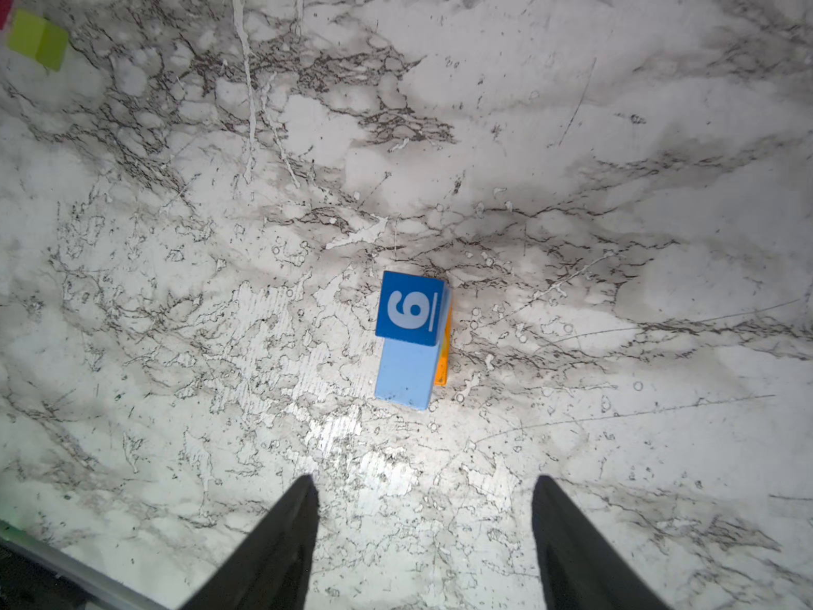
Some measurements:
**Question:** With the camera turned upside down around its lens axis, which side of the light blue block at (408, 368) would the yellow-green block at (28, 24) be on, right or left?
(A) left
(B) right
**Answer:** (B)

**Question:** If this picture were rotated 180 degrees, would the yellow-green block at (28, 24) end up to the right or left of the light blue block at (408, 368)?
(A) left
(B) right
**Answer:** (B)

